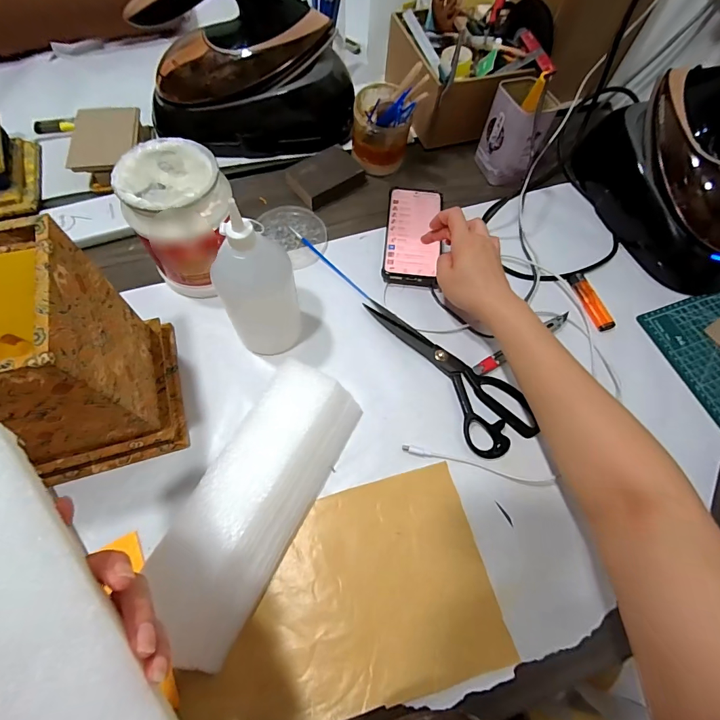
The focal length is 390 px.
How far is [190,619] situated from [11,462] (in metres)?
0.214

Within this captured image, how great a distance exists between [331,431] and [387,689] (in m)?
0.229

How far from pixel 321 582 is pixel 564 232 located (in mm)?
552

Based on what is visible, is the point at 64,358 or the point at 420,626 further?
the point at 420,626

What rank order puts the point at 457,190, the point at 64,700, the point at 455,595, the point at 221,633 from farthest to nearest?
the point at 457,190 → the point at 455,595 → the point at 221,633 → the point at 64,700

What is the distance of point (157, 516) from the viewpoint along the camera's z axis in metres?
0.381

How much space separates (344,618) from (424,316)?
337 millimetres

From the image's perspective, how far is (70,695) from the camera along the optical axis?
17.1 cm

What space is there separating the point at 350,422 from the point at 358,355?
83 mm

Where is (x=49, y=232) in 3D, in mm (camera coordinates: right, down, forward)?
(-223, -92, 279)

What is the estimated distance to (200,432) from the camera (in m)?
0.426

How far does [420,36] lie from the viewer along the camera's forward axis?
0.581m

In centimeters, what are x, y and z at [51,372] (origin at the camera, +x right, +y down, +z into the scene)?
(-19.4, 0.8, 24.4)

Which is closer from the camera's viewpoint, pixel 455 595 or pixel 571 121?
pixel 455 595

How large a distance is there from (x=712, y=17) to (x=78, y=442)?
92.3 cm

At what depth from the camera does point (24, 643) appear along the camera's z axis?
0.557ft

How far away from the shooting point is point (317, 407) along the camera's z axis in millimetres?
392

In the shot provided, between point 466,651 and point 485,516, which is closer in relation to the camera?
point 466,651

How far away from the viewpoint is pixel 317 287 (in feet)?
1.652

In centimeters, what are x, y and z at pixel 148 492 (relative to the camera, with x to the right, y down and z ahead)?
(-21.3, 13.3, 39.1)

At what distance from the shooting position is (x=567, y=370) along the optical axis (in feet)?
1.207

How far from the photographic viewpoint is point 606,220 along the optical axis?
0.576 m

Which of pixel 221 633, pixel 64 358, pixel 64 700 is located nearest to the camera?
pixel 64 700
